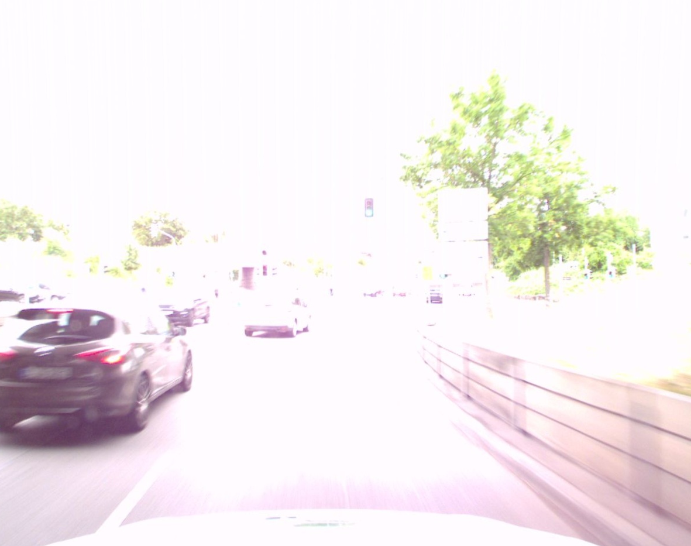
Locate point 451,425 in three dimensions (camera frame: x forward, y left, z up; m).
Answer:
(6.93, -1.24, -1.83)

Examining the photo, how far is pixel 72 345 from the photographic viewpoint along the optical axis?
5.63 metres

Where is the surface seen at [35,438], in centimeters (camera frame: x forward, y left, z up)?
(585, 338, -177)

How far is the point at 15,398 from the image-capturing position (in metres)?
5.46

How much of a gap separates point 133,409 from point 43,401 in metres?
0.97

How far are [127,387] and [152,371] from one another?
935 millimetres

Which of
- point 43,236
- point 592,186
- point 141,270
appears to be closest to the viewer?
point 592,186

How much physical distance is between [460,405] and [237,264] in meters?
67.1

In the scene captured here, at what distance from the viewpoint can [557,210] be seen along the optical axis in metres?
33.7

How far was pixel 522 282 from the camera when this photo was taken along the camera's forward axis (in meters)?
62.6

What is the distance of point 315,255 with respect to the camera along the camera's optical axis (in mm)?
78266

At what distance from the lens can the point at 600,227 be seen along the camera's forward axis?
35994mm

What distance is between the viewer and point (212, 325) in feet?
79.0

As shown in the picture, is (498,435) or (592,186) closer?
(498,435)

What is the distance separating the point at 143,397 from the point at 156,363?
637 mm

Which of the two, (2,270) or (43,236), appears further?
(43,236)

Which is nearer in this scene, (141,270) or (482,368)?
(482,368)

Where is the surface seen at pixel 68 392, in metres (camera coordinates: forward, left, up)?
(5.48, 2.82, -1.19)

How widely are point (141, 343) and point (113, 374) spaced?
2.77 ft

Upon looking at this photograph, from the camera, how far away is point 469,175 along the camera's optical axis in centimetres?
2764

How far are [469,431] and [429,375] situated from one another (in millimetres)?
3758

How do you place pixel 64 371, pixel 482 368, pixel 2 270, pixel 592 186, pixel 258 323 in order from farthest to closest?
pixel 2 270, pixel 592 186, pixel 258 323, pixel 482 368, pixel 64 371

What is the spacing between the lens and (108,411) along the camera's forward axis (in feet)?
18.5
